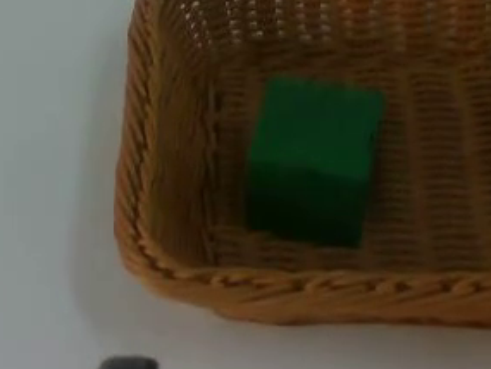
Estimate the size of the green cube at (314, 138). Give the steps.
True size ≈ 6.8 cm
Endpoints: (300, 241), (322, 82)
Size in pixels = √((322 − 300)² + (241 − 82)²) = 161 px
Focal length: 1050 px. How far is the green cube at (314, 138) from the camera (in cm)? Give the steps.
Distance = focal length × true size ÷ size in pixels = 1050 × 6.8 ÷ 161 = 44.3 cm
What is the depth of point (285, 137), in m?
0.428
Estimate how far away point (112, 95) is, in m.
0.533
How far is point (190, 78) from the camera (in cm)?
50.2
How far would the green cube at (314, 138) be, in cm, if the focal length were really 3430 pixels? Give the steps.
Distance = focal length × true size ÷ size in pixels = 3430 × 6.8 ÷ 161 = 144.9 cm
